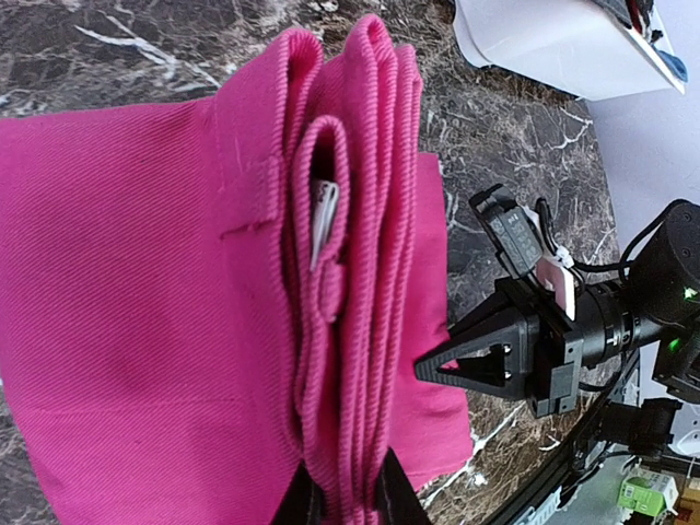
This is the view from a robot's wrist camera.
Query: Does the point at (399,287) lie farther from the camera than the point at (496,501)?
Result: No
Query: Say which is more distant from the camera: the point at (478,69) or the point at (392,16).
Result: The point at (478,69)
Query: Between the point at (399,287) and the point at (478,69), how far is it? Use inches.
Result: Around 14.0 inches
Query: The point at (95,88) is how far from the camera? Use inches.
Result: Around 7.0 inches
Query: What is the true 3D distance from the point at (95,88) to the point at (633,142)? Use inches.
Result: Around 28.3 inches
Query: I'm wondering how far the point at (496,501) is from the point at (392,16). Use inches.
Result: Around 20.1 inches
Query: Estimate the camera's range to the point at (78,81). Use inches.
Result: Around 6.8 inches
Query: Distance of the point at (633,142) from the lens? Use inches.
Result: Around 18.8 inches
